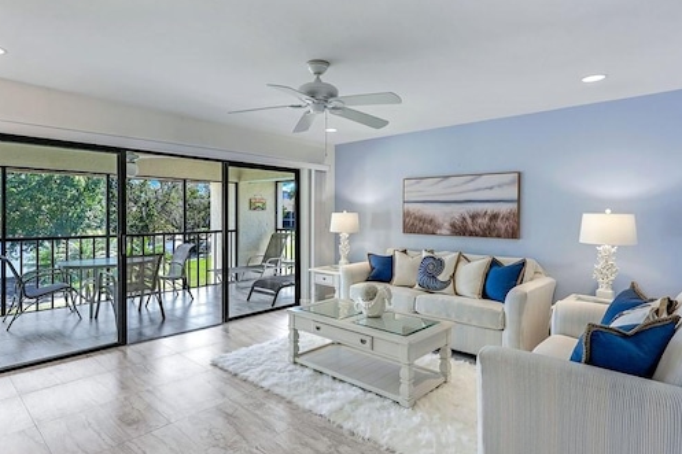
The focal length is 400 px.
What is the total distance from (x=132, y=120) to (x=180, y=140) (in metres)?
0.50

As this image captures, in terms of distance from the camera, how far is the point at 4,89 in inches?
120

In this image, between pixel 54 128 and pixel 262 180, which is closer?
pixel 54 128

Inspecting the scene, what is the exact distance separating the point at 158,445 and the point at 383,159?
4.03 metres

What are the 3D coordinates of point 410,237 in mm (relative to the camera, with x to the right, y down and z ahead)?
(888, 130, 5119)

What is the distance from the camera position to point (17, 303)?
4080 mm

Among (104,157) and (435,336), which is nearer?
(435,336)

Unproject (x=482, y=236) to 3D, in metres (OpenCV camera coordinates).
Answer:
(1.56, 0.10, 4.46)

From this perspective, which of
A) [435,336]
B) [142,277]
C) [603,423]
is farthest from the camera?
[142,277]

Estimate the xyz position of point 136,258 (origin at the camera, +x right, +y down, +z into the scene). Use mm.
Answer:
(-2245, 338, 4446)

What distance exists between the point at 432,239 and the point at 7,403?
13.6 feet

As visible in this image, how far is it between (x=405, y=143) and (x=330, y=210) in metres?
1.58

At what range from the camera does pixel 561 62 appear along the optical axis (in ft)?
8.83

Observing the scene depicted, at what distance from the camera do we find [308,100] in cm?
269

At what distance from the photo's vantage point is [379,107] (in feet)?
12.8

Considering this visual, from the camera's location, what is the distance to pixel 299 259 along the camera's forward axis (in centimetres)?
582

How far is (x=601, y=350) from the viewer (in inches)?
68.1

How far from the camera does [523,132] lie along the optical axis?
4.15m

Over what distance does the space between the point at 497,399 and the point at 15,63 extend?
361cm

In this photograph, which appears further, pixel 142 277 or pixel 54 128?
pixel 142 277

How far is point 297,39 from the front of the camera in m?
2.32

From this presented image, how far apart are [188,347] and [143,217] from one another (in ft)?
5.21

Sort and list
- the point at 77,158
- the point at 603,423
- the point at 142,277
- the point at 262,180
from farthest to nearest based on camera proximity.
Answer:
1. the point at 262,180
2. the point at 142,277
3. the point at 77,158
4. the point at 603,423
